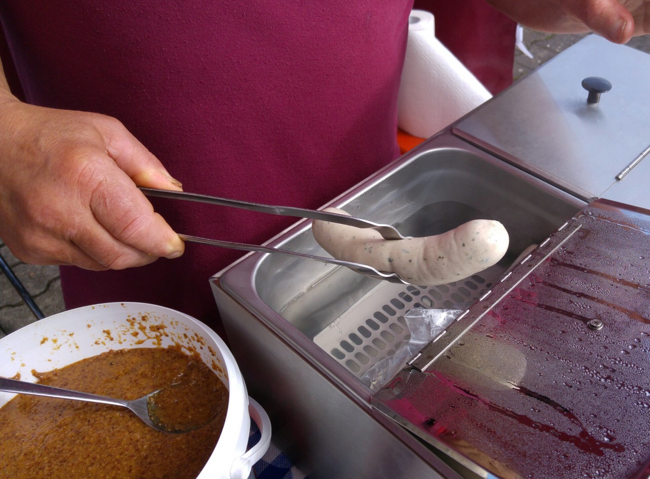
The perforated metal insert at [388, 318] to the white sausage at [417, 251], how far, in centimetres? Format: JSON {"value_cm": 10.3}
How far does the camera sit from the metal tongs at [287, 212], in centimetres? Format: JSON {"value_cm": 35.2}
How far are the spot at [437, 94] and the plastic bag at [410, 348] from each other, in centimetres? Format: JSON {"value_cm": 34.9}
